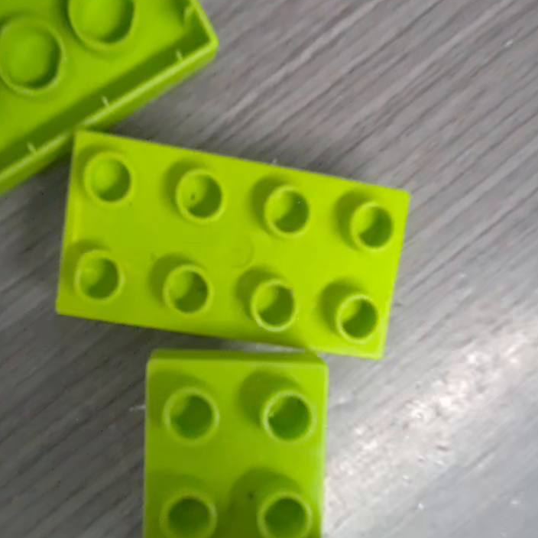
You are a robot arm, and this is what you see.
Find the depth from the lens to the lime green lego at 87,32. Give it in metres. 0.098m.
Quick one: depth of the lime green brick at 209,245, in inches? 3.7in.
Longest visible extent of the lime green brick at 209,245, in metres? 0.062m.
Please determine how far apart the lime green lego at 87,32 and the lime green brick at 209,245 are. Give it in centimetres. 4.5cm.
